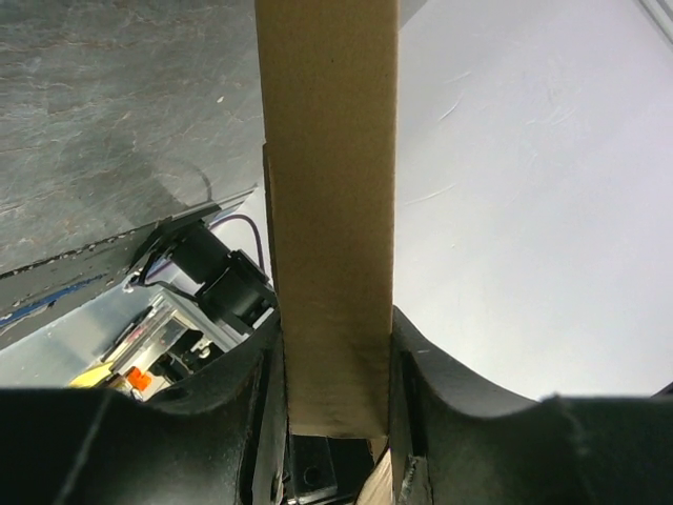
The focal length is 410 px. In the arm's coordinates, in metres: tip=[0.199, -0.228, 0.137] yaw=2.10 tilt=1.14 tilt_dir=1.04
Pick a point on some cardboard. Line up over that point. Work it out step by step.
Cardboard: pixel (328, 53)
Spot straight below the gripper: (37, 45)
Offset right in the image: about 0.054 m
Offset up in the image: about 0.044 m
Image right, in the arm's axes = (cos(yaw), sin(yaw)) = (cos(2.10), sin(2.10)) = (-0.505, 0.863)
Image up, in the arm's axes = (-sin(yaw), cos(yaw)) = (-0.863, -0.505)
Move = offset right * image right + offset up * image up = 0.054 * (-0.505, 0.863) + 0.044 * (-0.863, -0.505) = (-0.065, 0.024) m
Target = tip + move = (0.199, -0.228) + (-0.065, 0.024) = (0.134, -0.204) m
Length of the move = sqrt((-0.065)^2 + 0.024^2) = 0.069 m
Lined up before moving (within 0.02 m)? 0.069 >= 0.02, so no
